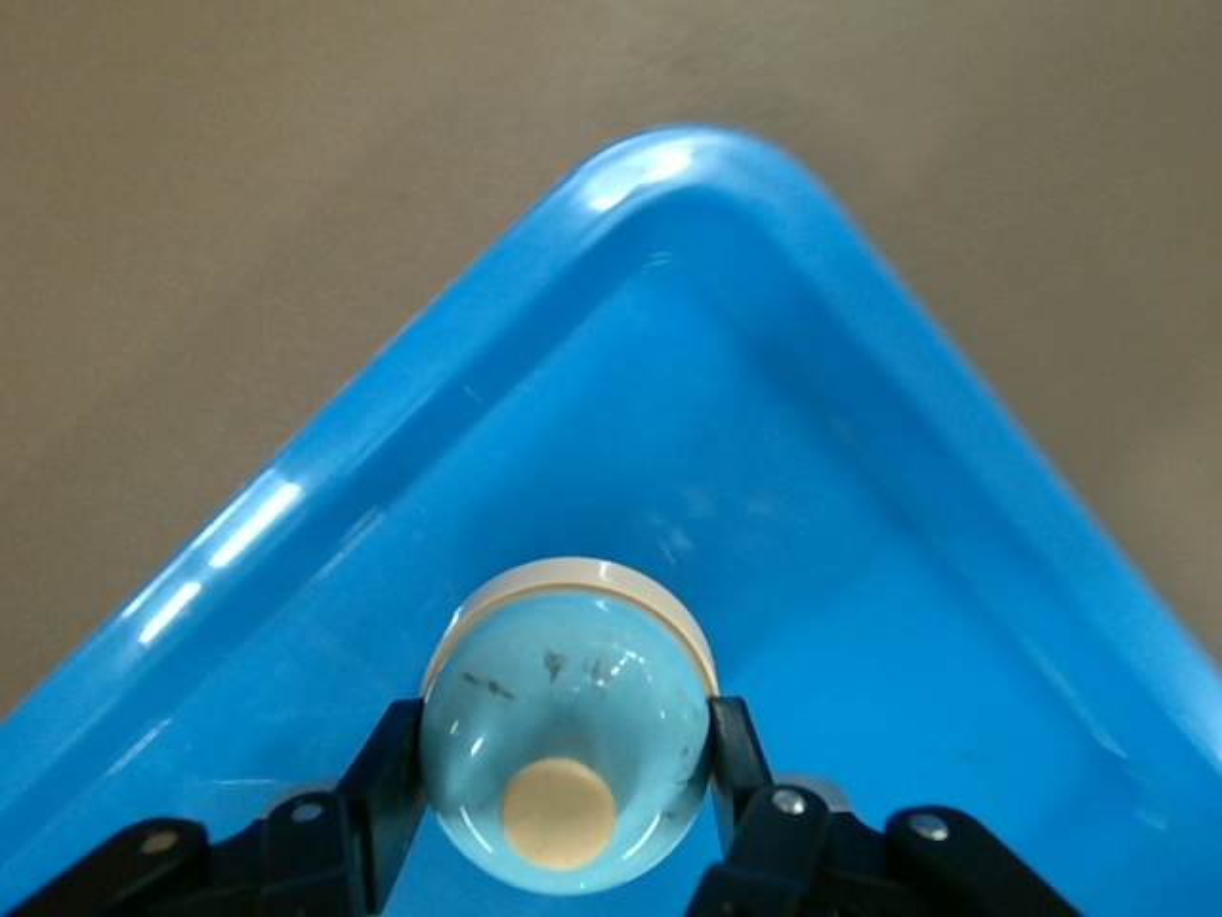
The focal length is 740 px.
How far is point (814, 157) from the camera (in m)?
0.18
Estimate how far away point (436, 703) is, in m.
0.14
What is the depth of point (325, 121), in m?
0.17
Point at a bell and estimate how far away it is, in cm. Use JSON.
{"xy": [558, 734], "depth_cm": 12.8}
